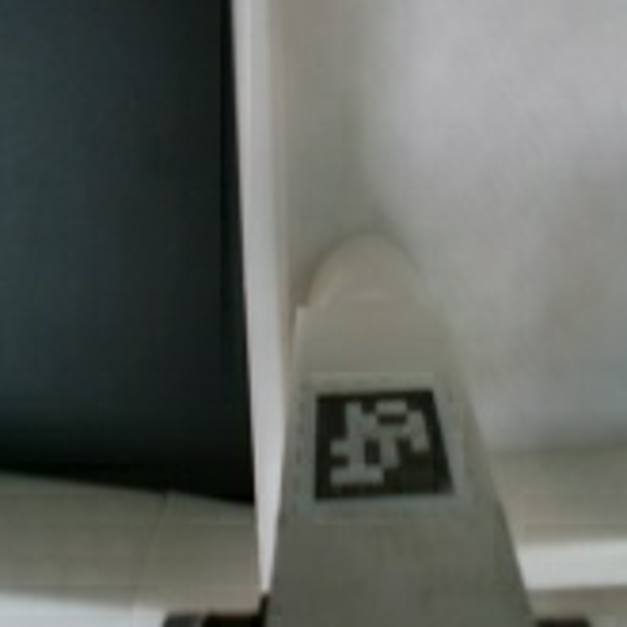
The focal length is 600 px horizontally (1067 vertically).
<question>Quick one: depth of the surface at (195,207)?</question>
<answer>14.9cm or so.</answer>
<question>Where along the depth axis is the surface at (9,594), counting from the camera?</question>
<answer>I'd say 14.1cm.</answer>
<question>Is the surface at (36,408) nearer the camera than the surface at (248,9), or is it the reverse?</question>
<answer>Should be the surface at (248,9).</answer>
<question>What depth does the camera see the surface at (461,203) at?</question>
<answer>I'd estimate 14.5cm.</answer>
